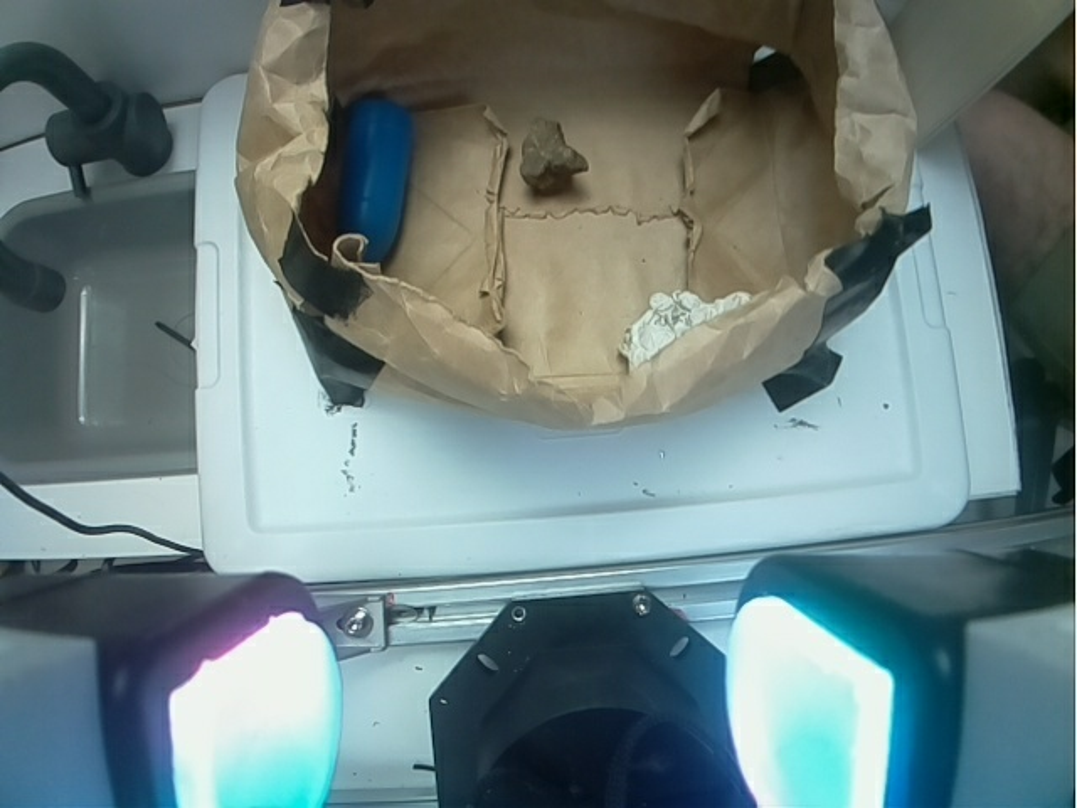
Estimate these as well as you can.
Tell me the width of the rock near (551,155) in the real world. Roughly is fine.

3 centimeters

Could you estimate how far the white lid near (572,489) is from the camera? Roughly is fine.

30 centimeters

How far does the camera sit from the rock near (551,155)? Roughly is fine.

29 centimeters

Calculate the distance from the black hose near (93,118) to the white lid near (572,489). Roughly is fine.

35 centimeters

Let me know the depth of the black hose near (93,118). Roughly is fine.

30 centimeters

